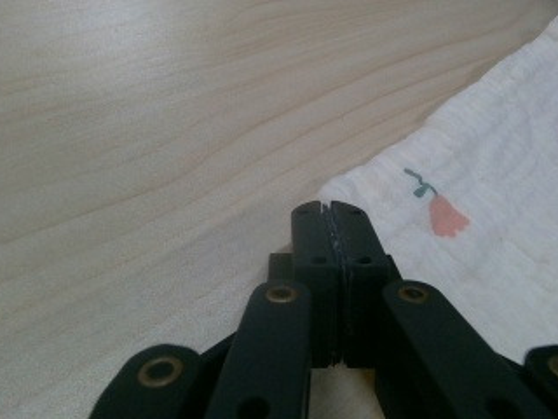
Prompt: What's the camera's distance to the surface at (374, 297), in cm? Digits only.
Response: 7.5

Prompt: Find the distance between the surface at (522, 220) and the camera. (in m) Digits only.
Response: 0.123

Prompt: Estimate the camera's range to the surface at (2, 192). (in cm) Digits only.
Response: 10.1

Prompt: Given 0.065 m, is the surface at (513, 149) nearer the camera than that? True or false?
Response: false

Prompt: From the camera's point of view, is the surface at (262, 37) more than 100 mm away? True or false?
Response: true

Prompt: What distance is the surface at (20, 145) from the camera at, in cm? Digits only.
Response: 10.9

